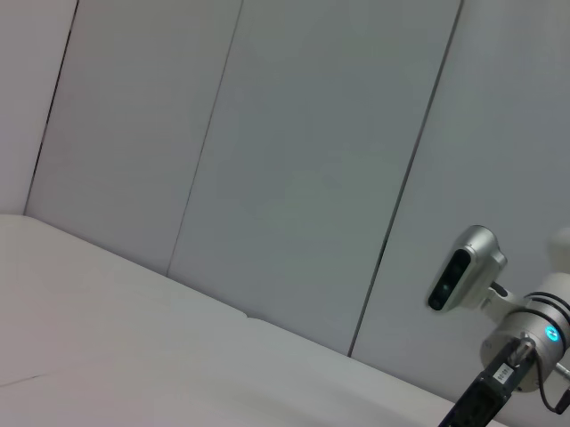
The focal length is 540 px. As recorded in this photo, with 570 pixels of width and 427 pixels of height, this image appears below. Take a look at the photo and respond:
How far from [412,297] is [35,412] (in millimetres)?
555

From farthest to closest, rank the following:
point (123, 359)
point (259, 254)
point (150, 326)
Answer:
point (259, 254), point (150, 326), point (123, 359)

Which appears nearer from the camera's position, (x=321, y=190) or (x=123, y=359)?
(x=123, y=359)

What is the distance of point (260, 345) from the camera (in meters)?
0.80

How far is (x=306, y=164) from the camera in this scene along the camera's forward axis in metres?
0.91

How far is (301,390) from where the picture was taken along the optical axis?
682mm

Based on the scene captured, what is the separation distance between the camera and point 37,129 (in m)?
1.10

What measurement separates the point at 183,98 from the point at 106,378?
1.916 feet

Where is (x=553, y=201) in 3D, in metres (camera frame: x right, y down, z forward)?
(0.382, -0.022, 0.763)

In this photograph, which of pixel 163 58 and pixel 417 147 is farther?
pixel 163 58

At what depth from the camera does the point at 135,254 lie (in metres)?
1.04

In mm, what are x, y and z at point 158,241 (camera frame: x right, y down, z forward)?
(-226, 46, 1024)

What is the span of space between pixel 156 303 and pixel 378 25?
56.1 cm

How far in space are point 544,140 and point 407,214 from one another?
0.21 metres

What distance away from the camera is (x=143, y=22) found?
1.03 metres

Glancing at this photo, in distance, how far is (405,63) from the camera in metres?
0.85

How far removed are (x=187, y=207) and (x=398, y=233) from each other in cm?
39.0

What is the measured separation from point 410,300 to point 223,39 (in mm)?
552

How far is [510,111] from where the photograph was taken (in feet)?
2.59

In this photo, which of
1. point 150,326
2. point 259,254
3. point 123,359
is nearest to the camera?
point 123,359

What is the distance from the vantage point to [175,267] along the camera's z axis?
3.312ft

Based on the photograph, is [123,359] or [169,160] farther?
[169,160]

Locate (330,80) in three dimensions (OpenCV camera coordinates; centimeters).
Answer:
(8.5, -22.5, 89.2)
